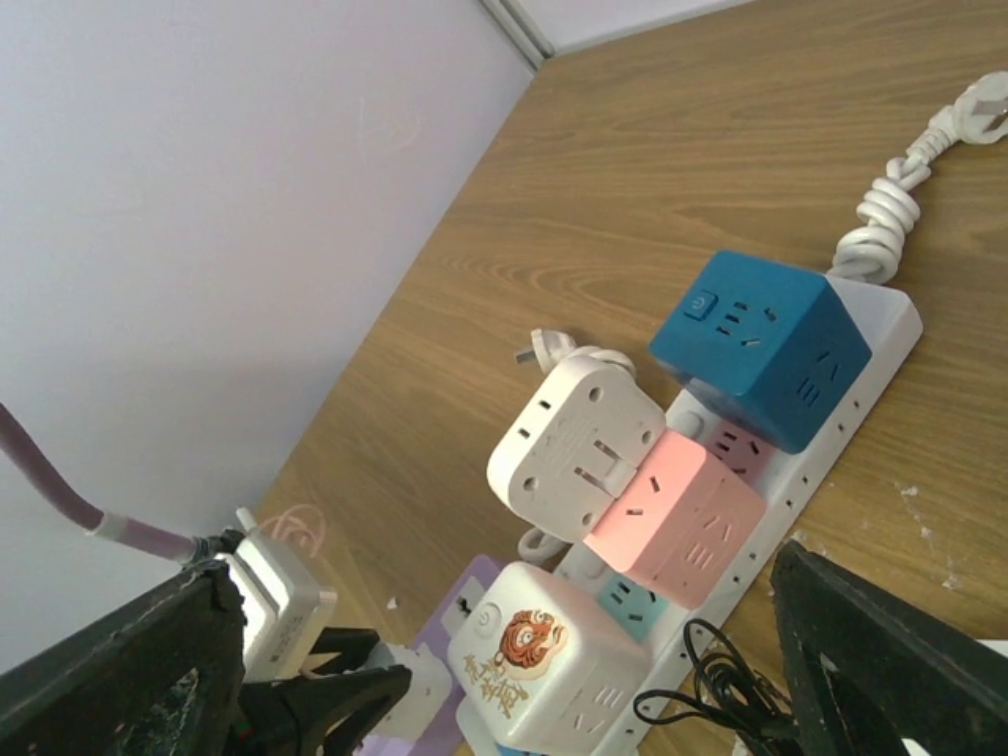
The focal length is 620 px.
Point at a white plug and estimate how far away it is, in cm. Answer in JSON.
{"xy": [289, 607], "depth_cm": 22.0}
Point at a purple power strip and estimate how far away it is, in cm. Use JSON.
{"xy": [435, 630], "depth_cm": 37.9}
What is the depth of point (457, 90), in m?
0.744
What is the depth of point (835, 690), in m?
0.081
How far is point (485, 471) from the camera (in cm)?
45.3
